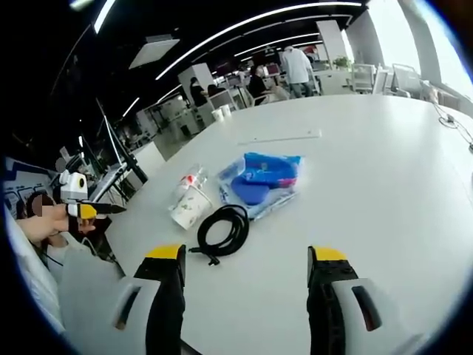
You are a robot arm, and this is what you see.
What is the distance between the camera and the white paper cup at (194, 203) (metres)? 0.308
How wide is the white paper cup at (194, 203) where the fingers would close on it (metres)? 0.055
